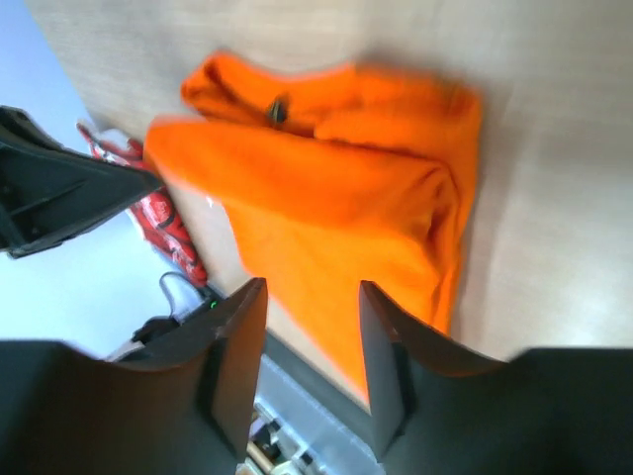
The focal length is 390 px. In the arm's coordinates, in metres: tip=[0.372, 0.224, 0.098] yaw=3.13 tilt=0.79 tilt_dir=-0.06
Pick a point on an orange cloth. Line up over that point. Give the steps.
Orange cloth: pixel (352, 192)
Where the gripper would land: (378, 230)
Offset right in the picture ≈ -0.022 m
Offset up in the picture ≈ 0.004 m
Picture right, in the arm's axes = (cos(yaw), sin(yaw)) = (cos(3.13), sin(3.13)) = (-1.000, 0.012)
Picture up, in the arm's axes = (-sin(yaw), cos(yaw)) = (-0.012, -1.000)
Move = offset right × picture right + offset up × picture up = -0.022 × (-1.000, 0.012) + 0.004 × (-0.012, -1.000) = (0.022, -0.004) m
Target = tip + move = (0.372, 0.224) + (0.022, -0.004) = (0.394, 0.220) m
Distance to move = √(0.022² + (-0.004)²) = 0.022 m
Lined up already (within 0.02 m)? 0.022 ≥ 0.02, so no
